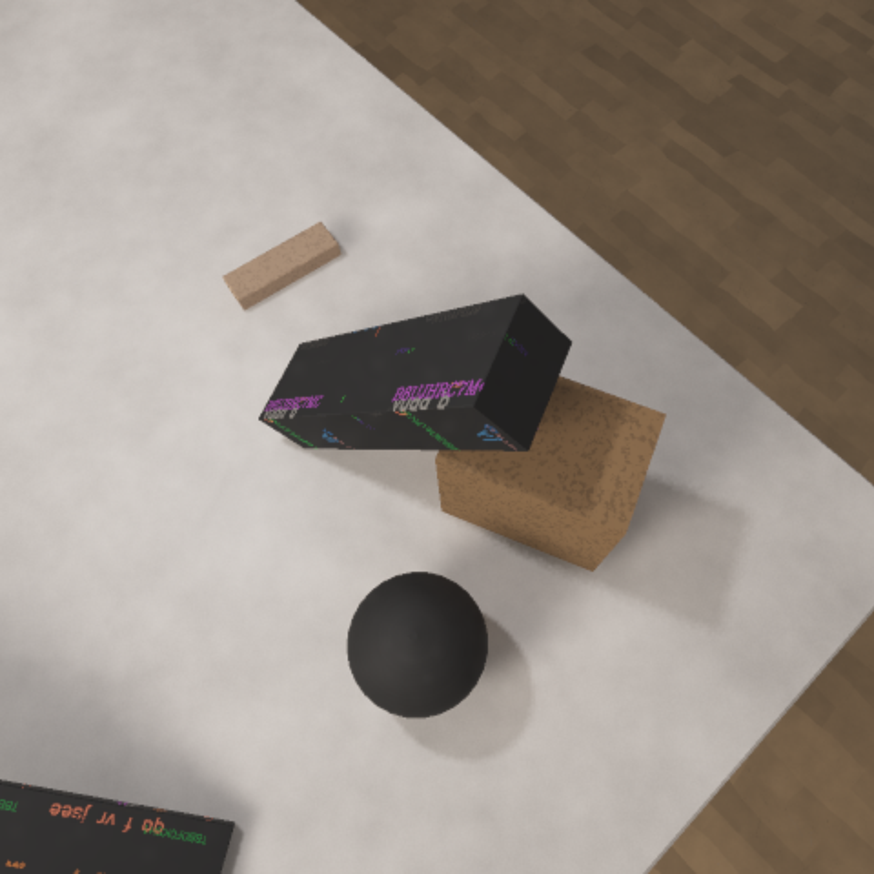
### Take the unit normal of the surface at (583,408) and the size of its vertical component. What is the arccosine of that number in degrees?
0

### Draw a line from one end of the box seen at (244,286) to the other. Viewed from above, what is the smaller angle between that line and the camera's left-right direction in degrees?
35

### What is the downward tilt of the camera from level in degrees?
69

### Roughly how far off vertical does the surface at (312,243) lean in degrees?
89

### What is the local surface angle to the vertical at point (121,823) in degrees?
72

